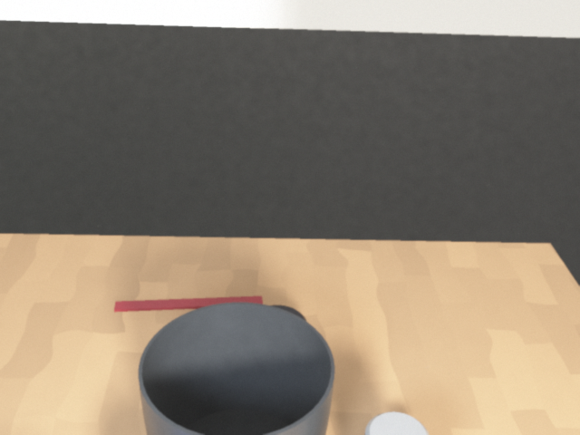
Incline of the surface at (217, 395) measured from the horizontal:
83°
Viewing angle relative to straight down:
59°
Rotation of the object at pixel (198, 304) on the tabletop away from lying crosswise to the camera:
6°
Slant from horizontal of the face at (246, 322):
89°
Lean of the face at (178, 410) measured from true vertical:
7°
